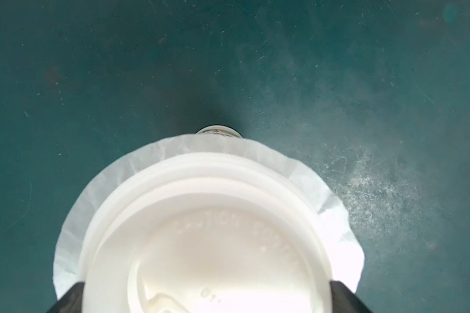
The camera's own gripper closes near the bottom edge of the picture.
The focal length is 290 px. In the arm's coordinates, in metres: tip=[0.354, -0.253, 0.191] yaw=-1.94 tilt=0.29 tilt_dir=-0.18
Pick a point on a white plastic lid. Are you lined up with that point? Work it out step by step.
White plastic lid: at (206, 261)
Where the gripper would land: (207, 304)
Error right in the image ≈ 0.000 m
Error up in the image ≈ 0.016 m
Image right, in the arm's axes = (cos(yaw), sin(yaw)) = (cos(-1.94), sin(-1.94)) = (-0.361, -0.933)
Image up, in the arm's axes = (-sin(yaw), cos(yaw)) = (0.933, -0.361)
Move = error right · image right + error up · image up = 0.000 · (-0.361, -0.933) + 0.016 · (0.933, -0.361) = (0.015, -0.006) m
Goal = tip + move = (0.354, -0.253) + (0.015, -0.006) = (0.369, -0.259) m
Distance to move = √(0.015² + (-0.006)²) = 0.016 m
Lined up (within 0.02 m)? 0.016 < 0.02, so yes
